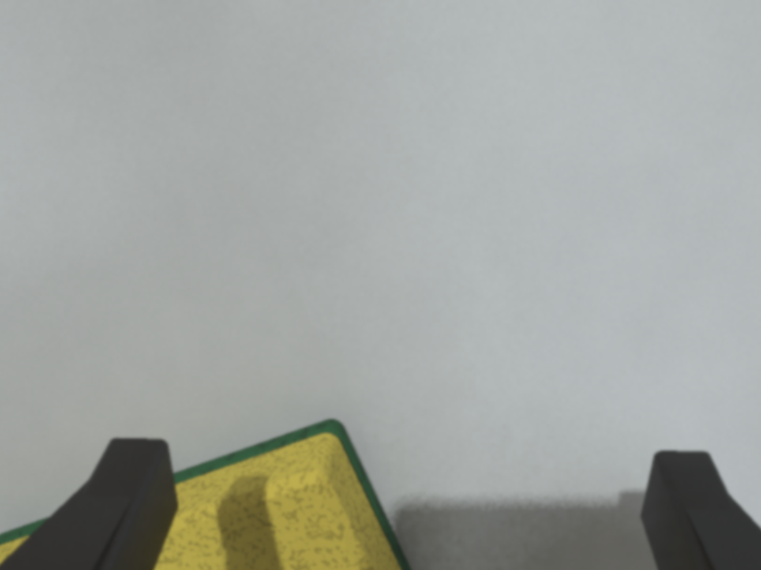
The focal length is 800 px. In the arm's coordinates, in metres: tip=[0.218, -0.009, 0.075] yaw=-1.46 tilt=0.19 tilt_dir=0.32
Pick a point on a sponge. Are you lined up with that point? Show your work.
Sponge: at (269, 559)
Going straight down, the gripper lands at: (426, 345)
Error right in the picture ≈ -0.029 m
Error up in the picture ≈ -0.037 m
Picture right, in the arm's axes = (cos(yaw), sin(yaw)) = (cos(-1.46), sin(-1.46)) = (0.111, -0.994)
Picture up, in the arm's axes = (-sin(yaw), cos(yaw)) = (0.994, 0.111)
Move = error right × picture right + error up × picture up = -0.029 × (0.111, -0.994) + (-0.037) × (0.994, 0.111) = (-0.040, 0.025) m
New position = tip + move = (0.218, -0.009) + (-0.040, 0.025) = (0.178, 0.016) m
Length of the move = √((-0.040)² + 0.025²) = 0.047 m
Lined up (within 0.02 m)? 0.047 ≥ 0.02, so no
